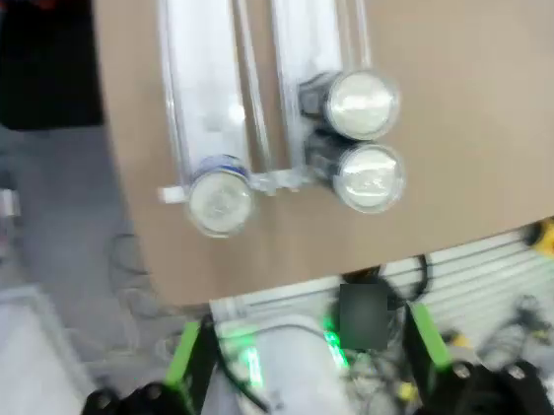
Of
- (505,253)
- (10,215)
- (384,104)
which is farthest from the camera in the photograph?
(10,215)

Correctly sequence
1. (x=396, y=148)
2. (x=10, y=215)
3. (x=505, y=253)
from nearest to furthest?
(x=396, y=148)
(x=505, y=253)
(x=10, y=215)

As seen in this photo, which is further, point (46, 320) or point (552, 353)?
point (46, 320)

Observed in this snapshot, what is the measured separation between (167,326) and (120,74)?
1.30 m

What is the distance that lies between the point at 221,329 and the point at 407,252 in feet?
1.13

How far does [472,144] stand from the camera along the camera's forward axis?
431 millimetres

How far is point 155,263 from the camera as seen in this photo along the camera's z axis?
412 millimetres

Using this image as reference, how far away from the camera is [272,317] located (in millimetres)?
603

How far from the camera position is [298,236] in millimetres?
429

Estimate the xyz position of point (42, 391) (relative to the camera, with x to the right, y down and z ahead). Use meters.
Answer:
(-1.017, 0.766, 1.147)

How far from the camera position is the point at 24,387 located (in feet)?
3.41

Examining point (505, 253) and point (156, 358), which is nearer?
point (505, 253)

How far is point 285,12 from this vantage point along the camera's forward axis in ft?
1.15

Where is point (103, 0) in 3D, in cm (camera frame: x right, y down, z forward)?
(-19.7, -23.1, 32.0)

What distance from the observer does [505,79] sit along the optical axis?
0.41 metres

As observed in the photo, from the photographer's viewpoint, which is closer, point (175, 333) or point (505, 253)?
point (505, 253)

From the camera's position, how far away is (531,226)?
0.65 meters

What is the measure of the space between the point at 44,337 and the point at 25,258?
1.207ft

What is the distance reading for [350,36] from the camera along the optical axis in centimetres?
37.4

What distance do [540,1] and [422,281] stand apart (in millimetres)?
560

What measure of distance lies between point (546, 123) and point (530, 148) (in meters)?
0.06

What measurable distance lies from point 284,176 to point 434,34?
0.27 m

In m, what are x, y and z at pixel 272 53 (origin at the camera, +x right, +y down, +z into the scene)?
(-0.006, -0.168, 0.365)
